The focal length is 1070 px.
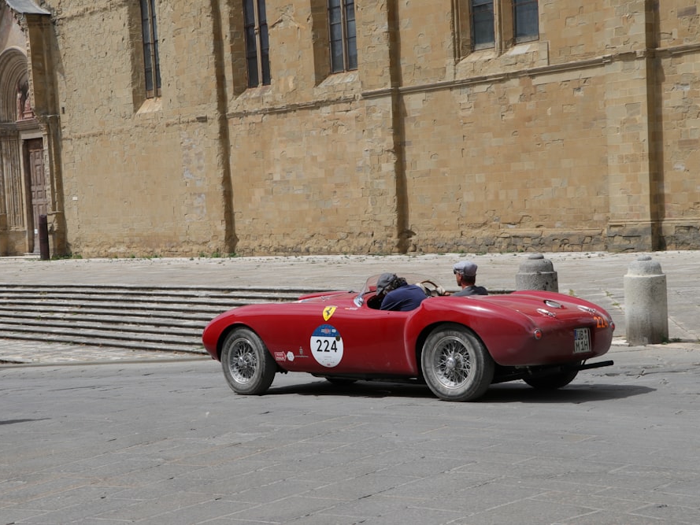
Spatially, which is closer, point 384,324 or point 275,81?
point 384,324

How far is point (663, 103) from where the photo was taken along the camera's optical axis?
21.3m

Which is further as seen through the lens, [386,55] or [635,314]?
[386,55]

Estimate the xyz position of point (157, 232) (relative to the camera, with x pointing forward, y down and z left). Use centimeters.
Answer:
(3292, -93, 595)

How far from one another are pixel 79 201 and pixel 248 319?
27648mm

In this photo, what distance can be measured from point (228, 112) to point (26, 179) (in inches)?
451

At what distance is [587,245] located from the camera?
22.5 meters

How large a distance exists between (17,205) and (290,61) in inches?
586

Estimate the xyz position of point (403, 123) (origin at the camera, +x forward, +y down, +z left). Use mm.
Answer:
(25982, -3398, -1305)

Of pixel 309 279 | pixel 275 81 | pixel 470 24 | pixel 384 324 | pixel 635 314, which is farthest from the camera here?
pixel 275 81

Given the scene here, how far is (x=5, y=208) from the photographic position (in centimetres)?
3882

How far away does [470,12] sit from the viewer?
2453cm

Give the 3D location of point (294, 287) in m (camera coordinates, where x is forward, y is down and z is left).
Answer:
(17.55, 0.42, 0.92)

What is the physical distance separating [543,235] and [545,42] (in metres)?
4.17

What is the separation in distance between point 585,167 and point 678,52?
2994 millimetres

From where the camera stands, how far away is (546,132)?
23166mm

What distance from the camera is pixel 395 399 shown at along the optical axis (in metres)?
8.61

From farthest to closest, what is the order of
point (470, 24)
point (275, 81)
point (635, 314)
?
point (275, 81) > point (470, 24) > point (635, 314)

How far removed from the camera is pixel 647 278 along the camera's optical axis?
11123 mm

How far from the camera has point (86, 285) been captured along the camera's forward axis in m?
22.5

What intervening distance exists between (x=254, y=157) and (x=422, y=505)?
2530 cm

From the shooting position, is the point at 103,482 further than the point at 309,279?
No

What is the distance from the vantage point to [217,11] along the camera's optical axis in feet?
100
